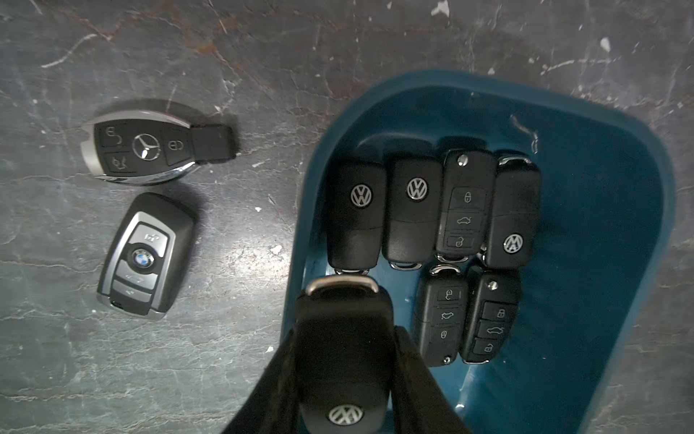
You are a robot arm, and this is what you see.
**The point at (440, 32) — depth? A rough figure will do.**
14 centimetres

**Is distance camera to the point at (154, 42) smaller than 6 centimetres? Return a boolean.**
false

**From this vantage point, how far off is the point at (86, 342)? A rough figure will do.**
16 centimetres

**Going by depth from the camera, is the point at (92, 379) the nearer one relative to the point at (84, 118)? Return a boolean.**
false

**What is the distance between the point at (431, 213) and the point at (540, 210), measured point to point? A rough figure will do.**
8 centimetres

